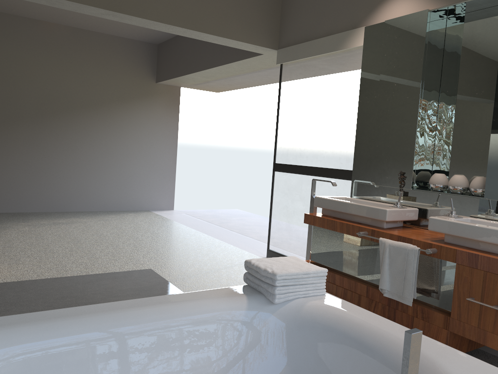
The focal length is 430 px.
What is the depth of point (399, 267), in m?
2.679
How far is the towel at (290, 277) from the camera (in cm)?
217.0
